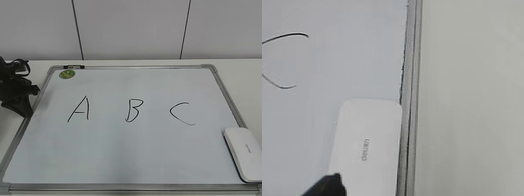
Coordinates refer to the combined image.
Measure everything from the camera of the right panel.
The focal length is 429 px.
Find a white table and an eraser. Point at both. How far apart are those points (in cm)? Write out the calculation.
White table: pixel (519, 94), depth ≈ 49.6 cm
Eraser: pixel (369, 163), depth ≈ 39.0 cm
Difference in the image plane ≈ 16.8 cm
Depth difference = 49.6 - 39.0 = 10.6 cm
Straight-line distance = √(difference in the image plane² + depth difference²) = √(16.8² + 10.6²) = 19.9 cm
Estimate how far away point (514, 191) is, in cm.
42.5
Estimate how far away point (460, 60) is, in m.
0.518
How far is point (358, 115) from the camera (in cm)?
42.3
